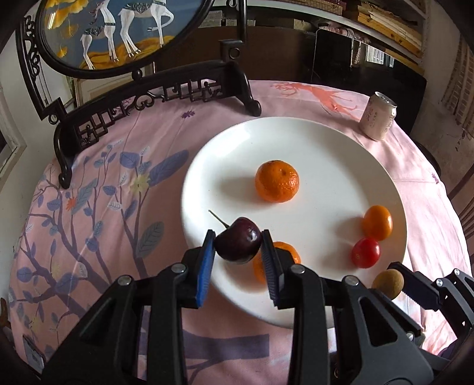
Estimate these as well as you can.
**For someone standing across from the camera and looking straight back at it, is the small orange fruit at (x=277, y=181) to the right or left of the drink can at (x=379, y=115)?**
Right

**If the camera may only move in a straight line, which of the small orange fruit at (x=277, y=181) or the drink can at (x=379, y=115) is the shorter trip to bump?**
The small orange fruit

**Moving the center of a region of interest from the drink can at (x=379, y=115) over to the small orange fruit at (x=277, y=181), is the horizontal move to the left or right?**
Left

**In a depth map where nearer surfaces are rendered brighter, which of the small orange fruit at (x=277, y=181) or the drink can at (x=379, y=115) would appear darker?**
The drink can

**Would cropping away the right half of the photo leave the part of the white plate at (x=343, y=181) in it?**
No

